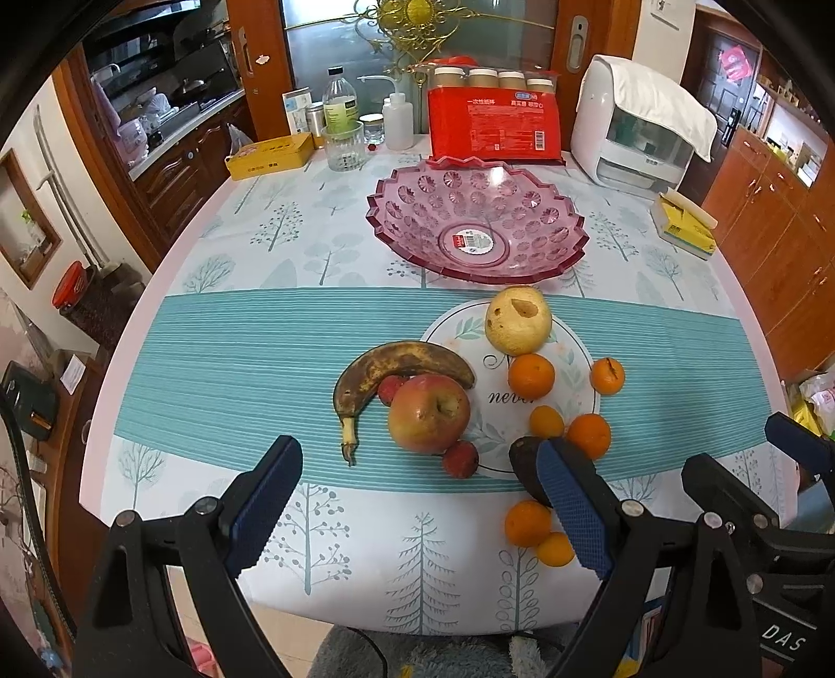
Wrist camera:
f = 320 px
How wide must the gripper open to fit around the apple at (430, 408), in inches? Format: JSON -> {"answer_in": 2.4}
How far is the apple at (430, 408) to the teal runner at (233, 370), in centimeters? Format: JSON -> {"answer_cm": 23.6}
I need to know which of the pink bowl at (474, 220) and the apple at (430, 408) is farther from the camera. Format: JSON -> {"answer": "pink bowl"}
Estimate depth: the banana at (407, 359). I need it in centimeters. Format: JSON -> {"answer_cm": 29.7}
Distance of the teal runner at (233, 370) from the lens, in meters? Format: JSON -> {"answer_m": 0.324}
